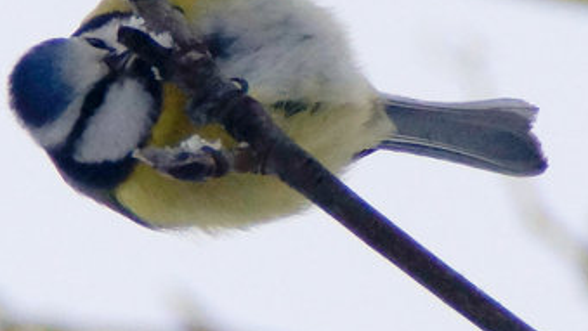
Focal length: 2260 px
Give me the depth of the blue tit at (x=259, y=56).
The camera is 454 mm from the blue tit at (x=259, y=56).
